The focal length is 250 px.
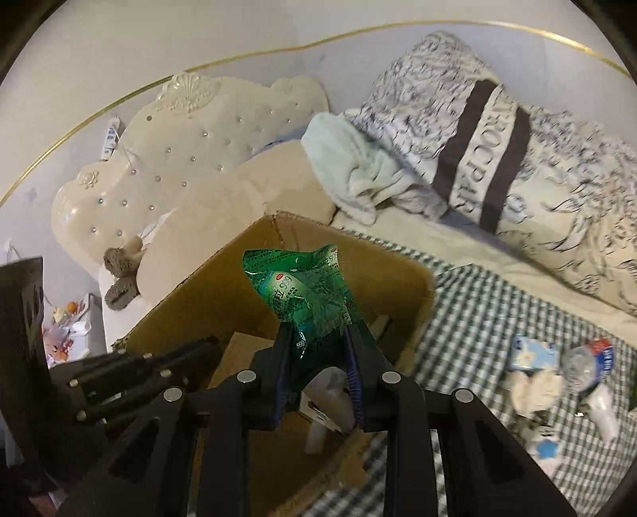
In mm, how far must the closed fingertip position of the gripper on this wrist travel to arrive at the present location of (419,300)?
139

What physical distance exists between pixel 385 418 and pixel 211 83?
4.348 ft

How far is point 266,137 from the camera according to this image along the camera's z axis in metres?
1.11

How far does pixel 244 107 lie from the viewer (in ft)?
3.23

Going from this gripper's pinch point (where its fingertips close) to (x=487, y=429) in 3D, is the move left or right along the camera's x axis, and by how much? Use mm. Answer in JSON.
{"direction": "right", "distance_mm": 48}

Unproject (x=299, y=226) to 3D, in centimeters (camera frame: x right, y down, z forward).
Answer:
(-2.3, -5.0, 30.0)

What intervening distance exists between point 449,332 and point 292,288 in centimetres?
27.9

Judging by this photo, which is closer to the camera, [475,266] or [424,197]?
[475,266]

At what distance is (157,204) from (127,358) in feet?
3.23

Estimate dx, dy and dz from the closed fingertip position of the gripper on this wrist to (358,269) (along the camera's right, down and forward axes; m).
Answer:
(0.044, -0.034, 0.141)

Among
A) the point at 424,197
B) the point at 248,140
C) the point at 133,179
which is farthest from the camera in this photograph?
the point at 248,140

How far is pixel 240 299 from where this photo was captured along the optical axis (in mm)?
318

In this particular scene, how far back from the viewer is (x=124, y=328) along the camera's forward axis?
1.411ft

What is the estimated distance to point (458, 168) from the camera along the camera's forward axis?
12.88 inches

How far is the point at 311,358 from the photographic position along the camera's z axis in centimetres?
11.1

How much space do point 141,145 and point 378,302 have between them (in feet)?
3.52

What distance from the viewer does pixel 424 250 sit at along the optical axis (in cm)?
44.2

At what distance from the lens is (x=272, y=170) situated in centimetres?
53.6

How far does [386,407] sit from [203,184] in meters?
1.14

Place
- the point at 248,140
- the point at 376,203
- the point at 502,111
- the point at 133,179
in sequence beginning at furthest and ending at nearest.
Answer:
the point at 248,140
the point at 133,179
the point at 376,203
the point at 502,111

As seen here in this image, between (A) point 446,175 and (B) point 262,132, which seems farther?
(B) point 262,132

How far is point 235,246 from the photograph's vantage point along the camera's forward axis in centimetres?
28.7

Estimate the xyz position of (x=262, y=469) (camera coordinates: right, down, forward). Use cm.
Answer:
(-6.6, 23.6, 20.8)

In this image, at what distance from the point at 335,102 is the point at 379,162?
3.740ft

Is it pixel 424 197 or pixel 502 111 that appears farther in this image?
pixel 424 197

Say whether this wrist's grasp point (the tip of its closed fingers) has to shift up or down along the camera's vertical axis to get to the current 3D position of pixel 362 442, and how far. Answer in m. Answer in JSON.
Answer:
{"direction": "down", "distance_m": 0.072}

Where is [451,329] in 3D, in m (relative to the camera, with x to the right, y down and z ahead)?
(0.186, 0.087, 0.301)
